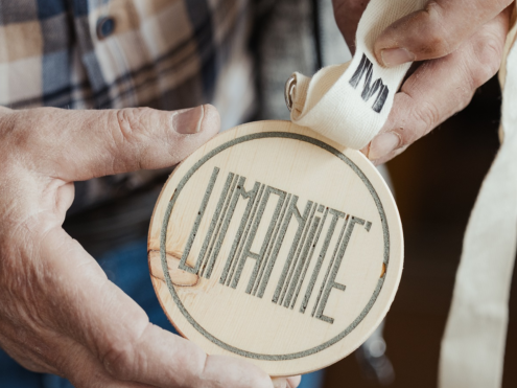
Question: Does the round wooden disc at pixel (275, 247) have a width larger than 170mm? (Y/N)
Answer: N

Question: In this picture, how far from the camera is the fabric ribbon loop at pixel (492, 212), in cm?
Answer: 36.5cm

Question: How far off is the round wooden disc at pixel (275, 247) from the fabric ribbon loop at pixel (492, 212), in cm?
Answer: 9.1cm

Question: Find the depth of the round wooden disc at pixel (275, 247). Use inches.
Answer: 13.3in

